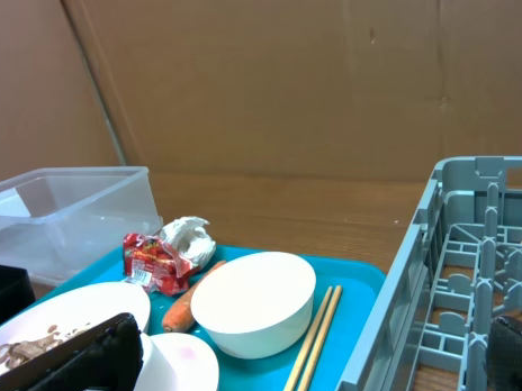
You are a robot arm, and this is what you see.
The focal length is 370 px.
Query: From the camera's perspective, should a hand pushing the red shiny snack wrapper sideways toward the gripper start on its right or left side?
Result: Left
Query: The red shiny snack wrapper would fall on which page of a book spread, right or left, if the image is printed as-is?
Result: Left
